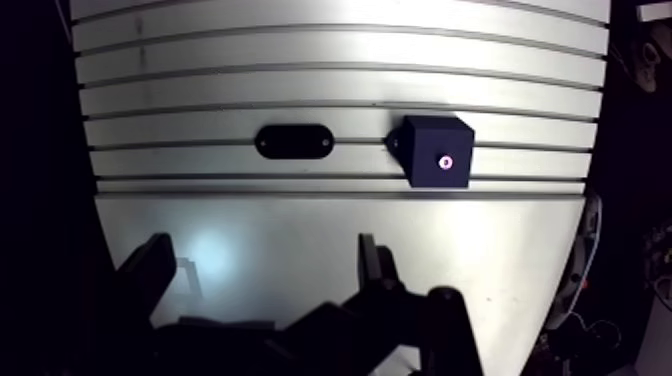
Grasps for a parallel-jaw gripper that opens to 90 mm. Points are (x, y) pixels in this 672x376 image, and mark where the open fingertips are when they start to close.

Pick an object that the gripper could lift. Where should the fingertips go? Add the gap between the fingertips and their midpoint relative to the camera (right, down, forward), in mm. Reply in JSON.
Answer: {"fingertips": [[281, 109], [281, 171]], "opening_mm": 84, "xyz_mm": [-67, -76, 501]}

